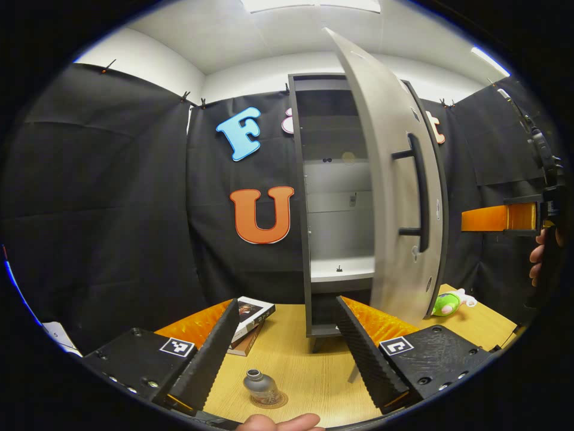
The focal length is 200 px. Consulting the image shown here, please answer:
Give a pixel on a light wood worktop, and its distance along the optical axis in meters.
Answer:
(298,354), 0.447 meters

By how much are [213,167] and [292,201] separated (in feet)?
1.51

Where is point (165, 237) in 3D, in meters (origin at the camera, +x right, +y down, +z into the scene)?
(-0.556, 0.114, 0.748)

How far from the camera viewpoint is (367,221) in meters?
0.65

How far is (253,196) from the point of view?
891 mm

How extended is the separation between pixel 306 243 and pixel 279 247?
47.7 cm

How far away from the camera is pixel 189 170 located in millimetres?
884

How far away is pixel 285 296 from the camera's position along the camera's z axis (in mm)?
843

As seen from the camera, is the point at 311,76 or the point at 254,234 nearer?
the point at 311,76

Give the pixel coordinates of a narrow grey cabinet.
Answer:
[338,198]

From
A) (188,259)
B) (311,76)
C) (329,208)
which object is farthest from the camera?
(188,259)

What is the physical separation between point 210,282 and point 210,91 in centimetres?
142.0

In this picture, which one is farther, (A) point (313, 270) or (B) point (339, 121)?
(B) point (339, 121)

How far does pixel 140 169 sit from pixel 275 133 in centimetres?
70.3

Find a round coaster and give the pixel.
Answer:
(275,401)

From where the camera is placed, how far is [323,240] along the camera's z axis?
0.67 metres

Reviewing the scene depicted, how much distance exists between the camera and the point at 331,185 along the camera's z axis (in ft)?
2.20

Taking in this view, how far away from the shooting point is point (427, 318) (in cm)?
44.5

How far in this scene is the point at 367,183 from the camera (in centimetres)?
65.2

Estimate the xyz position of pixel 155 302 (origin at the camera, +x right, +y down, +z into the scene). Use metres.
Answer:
(-0.605, 0.447, 0.634)
